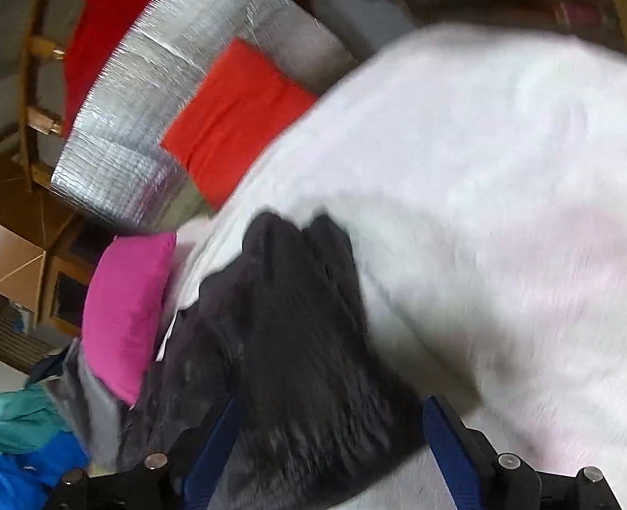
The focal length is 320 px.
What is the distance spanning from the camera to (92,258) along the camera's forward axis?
96.4cm

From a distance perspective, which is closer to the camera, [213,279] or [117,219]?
[213,279]

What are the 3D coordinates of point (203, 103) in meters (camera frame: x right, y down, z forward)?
(-0.318, -0.457, 0.810)

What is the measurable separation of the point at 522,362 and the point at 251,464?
0.157m

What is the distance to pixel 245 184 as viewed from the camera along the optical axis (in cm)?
66.5

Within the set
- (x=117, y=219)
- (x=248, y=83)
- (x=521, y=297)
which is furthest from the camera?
(x=117, y=219)

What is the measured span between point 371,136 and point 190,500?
1.235 feet

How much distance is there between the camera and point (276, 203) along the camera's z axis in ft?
1.513

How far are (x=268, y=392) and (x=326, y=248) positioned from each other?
0.366ft

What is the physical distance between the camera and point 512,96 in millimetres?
217

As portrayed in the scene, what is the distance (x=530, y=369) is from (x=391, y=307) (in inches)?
4.08

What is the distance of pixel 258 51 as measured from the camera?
0.774 m

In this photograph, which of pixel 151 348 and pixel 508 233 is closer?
pixel 508 233

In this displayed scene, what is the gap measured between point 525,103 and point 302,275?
9.44 inches

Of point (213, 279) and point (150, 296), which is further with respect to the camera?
point (150, 296)

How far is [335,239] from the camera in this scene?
0.241m

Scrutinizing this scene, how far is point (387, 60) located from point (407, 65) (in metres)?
0.115

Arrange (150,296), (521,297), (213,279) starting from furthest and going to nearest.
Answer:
(150,296) > (213,279) > (521,297)

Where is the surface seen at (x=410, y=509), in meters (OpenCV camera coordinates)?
(0.051, 0.131, 0.118)

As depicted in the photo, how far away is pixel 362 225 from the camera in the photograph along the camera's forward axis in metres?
0.280

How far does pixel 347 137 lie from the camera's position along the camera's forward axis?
1.314 feet

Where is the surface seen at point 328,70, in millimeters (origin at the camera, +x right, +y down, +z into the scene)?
(38, -570, 845)

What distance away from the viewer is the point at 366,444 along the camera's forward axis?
125mm
